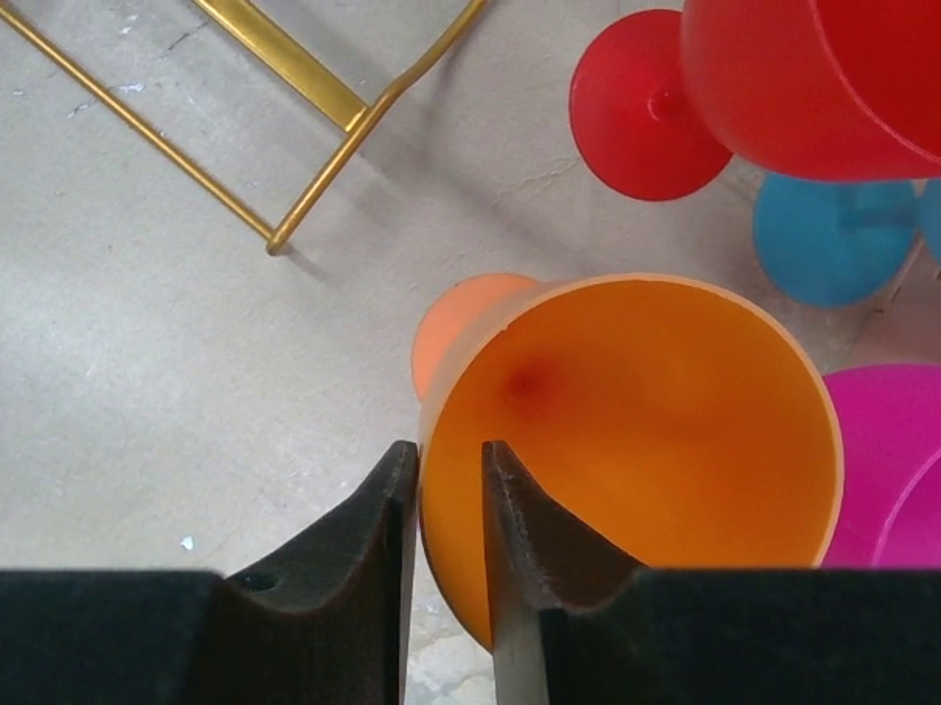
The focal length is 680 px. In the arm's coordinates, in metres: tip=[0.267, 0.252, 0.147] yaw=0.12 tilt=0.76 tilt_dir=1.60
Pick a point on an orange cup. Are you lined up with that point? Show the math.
Orange cup: pixel (643, 384)
Where the gripper would land, going straight down: (426, 376)
Offset right in the image ≈ 0.052 m
Offset up in the image ≈ 0.012 m
Image right, in the arm's axes = (cos(yaw), sin(yaw)) = (cos(0.12), sin(0.12)) = (0.993, 0.120)
Image up, in the arm's axes = (-sin(yaw), cos(yaw)) = (-0.120, 0.993)
Move = offset right × image right + offset up × image up = 0.052 × (0.993, 0.120) + 0.012 × (-0.120, 0.993) = (0.050, 0.018) m
Target = tip + move = (0.267, 0.252) + (0.050, 0.018) = (0.317, 0.270) m
Distance to move = √(0.050² + 0.018²) = 0.053 m
Lined up (within 0.02 m)? 0.053 ≥ 0.02, so no
